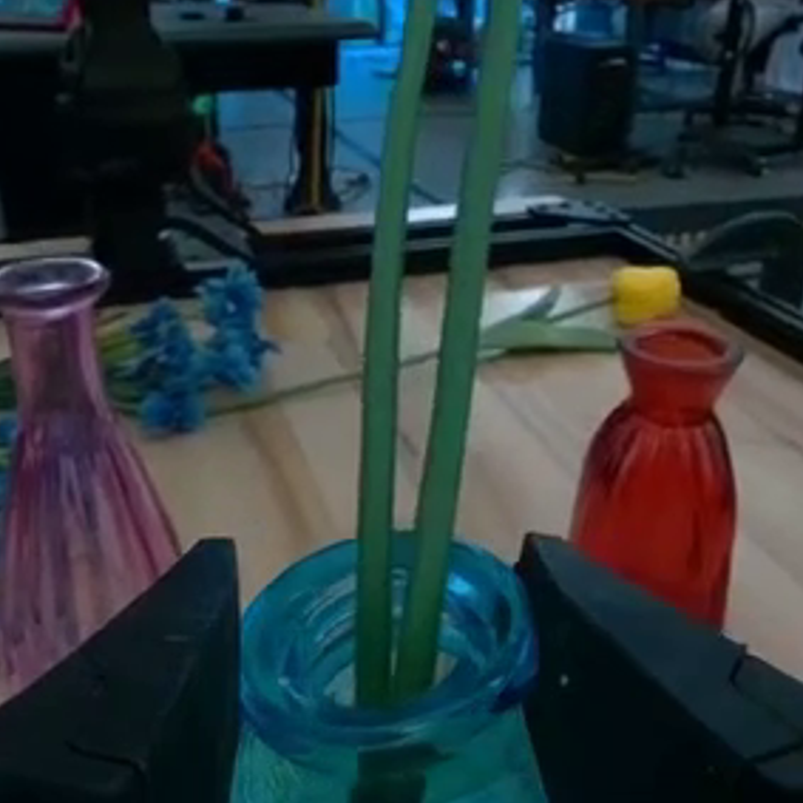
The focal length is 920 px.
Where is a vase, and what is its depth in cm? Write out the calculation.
Pixel: (659, 489)
Opposite edges: (584, 461), (733, 479)
Size in the image = sqrt((733 - 584)**2 + (479 - 461)**2) = 150 px
Physical size ~ 4.4 cm
Depth = focal length * physical size / size in the image = 920 * 4.4 / 150 = 27.0 cm
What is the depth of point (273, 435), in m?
0.46
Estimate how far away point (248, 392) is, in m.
0.50
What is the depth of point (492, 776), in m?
0.09
